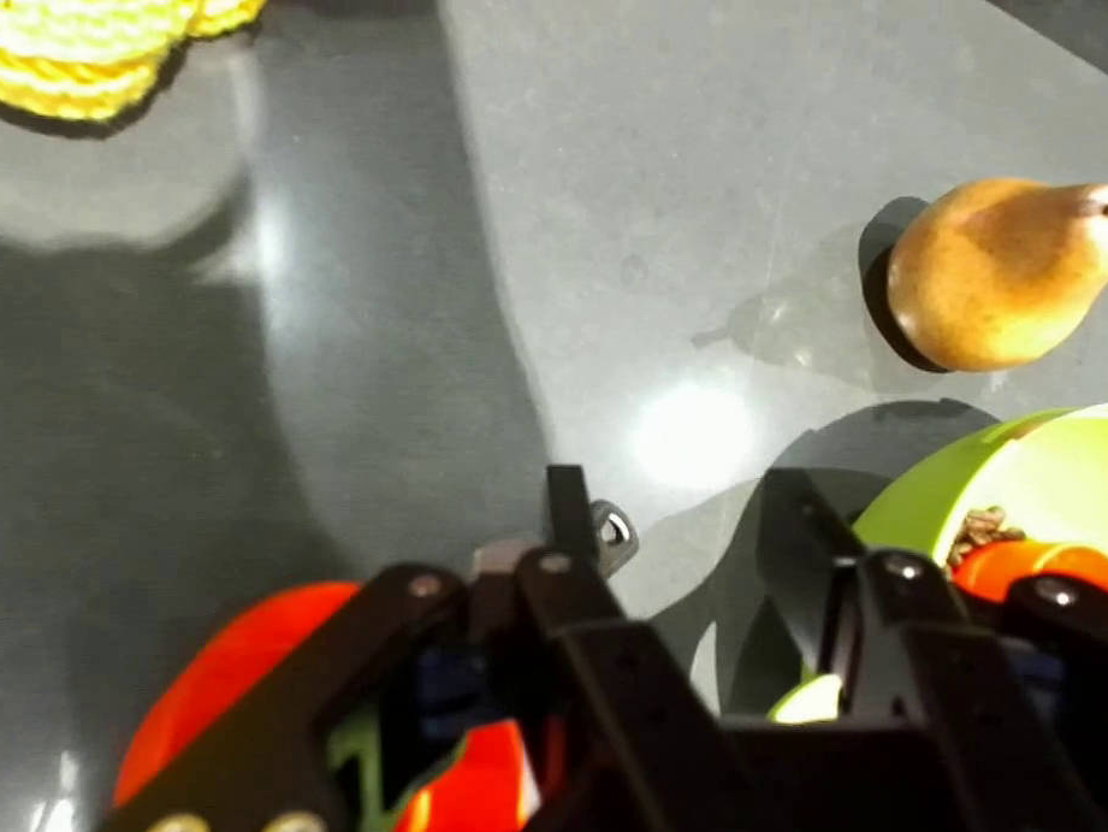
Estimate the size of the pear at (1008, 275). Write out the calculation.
Physical size ~ 7.2 cm
Opposite edges: (888, 268), (1107, 281)
Size in pixels = sqrt((1107 - 888)**2 + (281 - 268)**2) = 219 px
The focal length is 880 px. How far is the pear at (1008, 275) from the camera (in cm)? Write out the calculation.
Distance = focal length * physical size / size in pixels = 880 * 7.2 / 219 = 28.9 cm
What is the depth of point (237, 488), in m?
0.252
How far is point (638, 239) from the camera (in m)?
0.313
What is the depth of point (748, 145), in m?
0.338
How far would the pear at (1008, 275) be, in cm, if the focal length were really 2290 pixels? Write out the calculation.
Distance = focal length * physical size / size in pixels = 2290 * 7.2 / 219 = 75.3 cm
